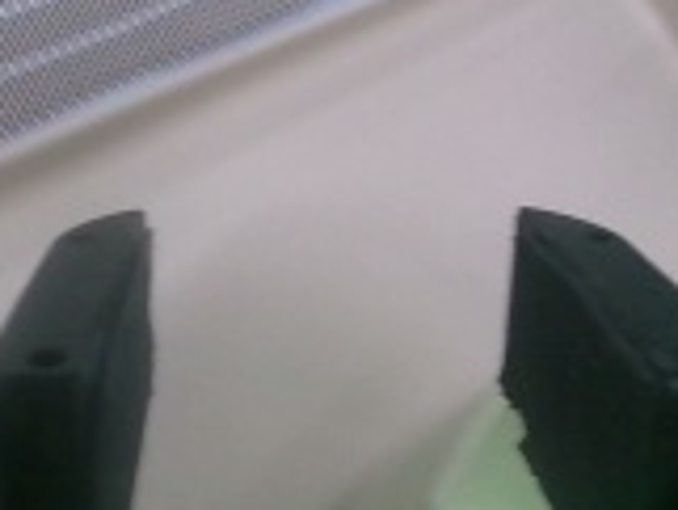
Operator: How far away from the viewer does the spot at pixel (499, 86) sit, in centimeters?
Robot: 26.7 centimeters.
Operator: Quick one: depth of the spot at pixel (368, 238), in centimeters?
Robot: 22.0 centimeters.
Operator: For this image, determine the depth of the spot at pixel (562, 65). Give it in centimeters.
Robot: 28.7 centimeters.
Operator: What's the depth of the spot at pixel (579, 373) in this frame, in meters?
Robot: 0.084 meters.
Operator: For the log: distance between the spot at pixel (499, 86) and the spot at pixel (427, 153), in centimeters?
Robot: 4.1 centimeters.
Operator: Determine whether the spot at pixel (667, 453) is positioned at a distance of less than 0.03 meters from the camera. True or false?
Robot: False.
